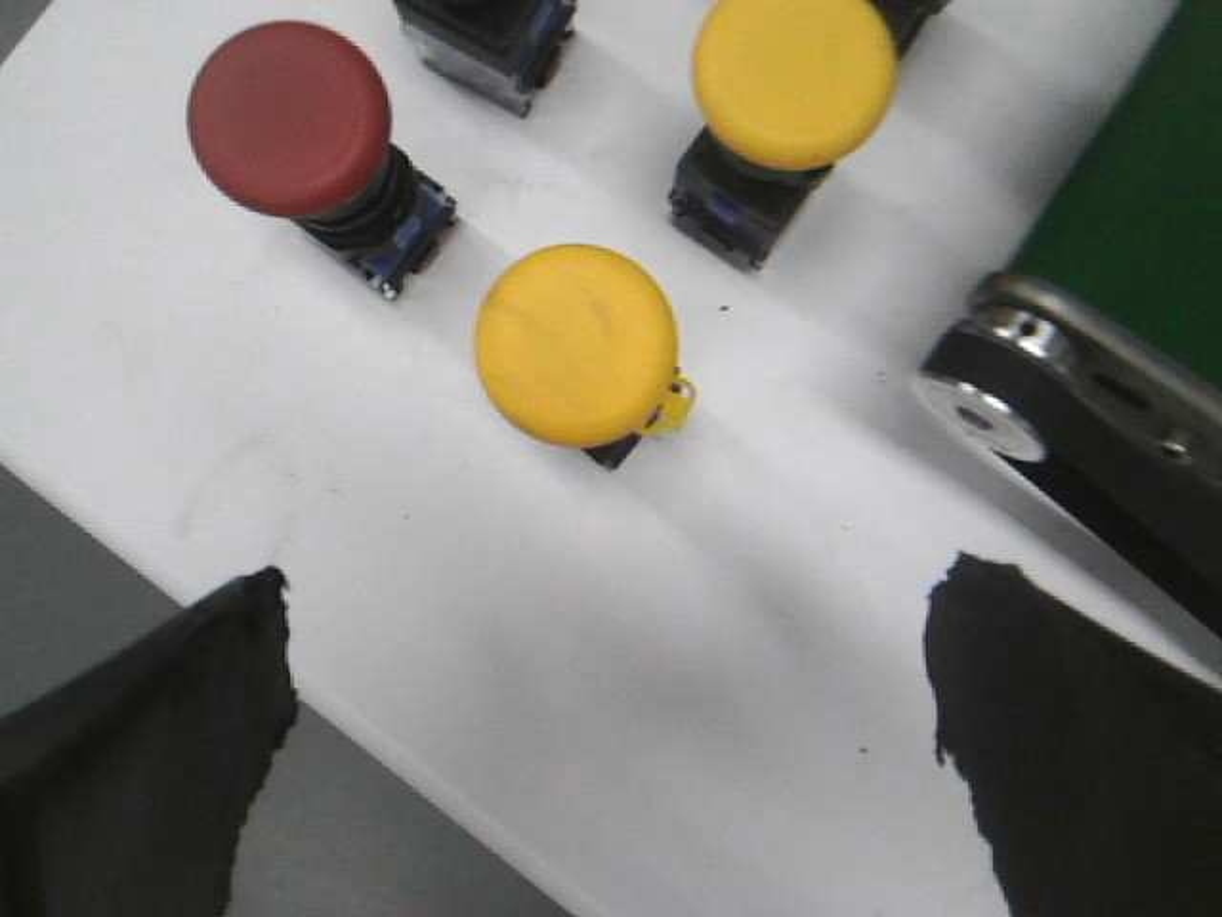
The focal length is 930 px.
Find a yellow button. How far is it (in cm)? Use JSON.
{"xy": [795, 75], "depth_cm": 17.5}
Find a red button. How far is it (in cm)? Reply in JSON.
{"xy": [291, 106], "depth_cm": 17.7}
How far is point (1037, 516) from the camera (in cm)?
23.8
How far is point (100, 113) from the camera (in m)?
0.258
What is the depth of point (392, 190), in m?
0.208
